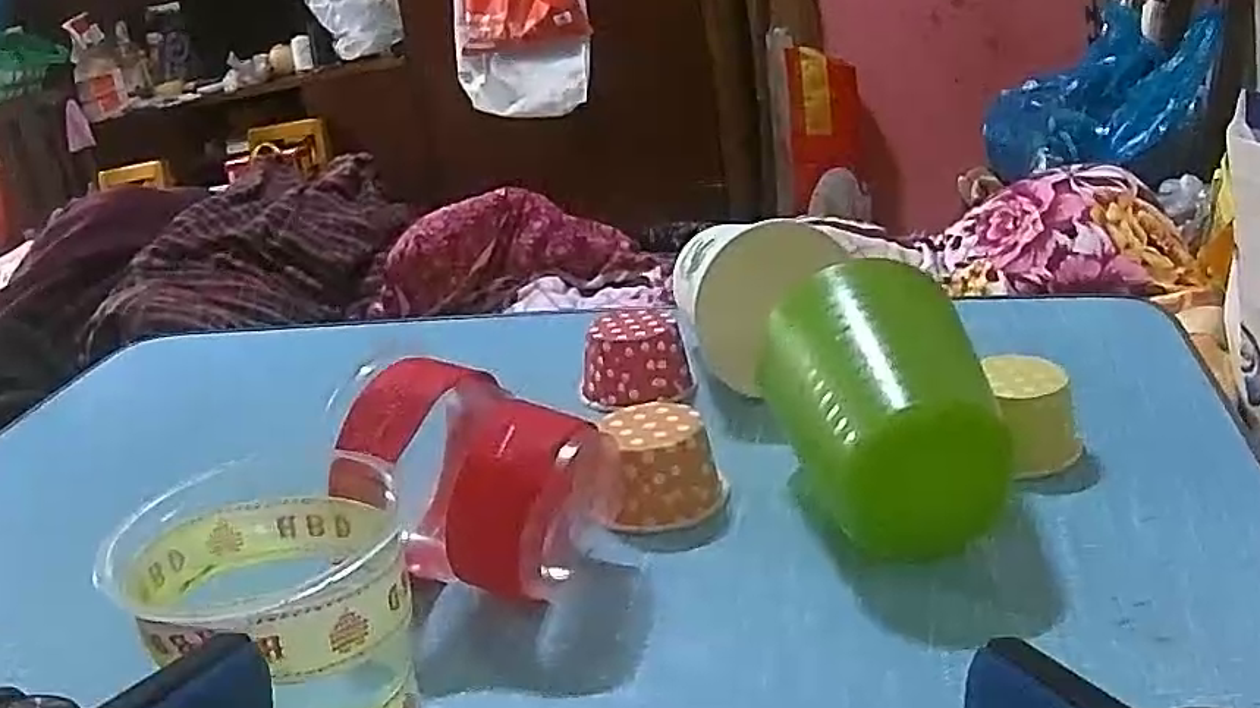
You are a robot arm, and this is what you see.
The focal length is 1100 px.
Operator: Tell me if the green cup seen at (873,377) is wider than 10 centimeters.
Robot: No.
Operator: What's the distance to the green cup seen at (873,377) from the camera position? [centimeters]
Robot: About 32 centimeters.
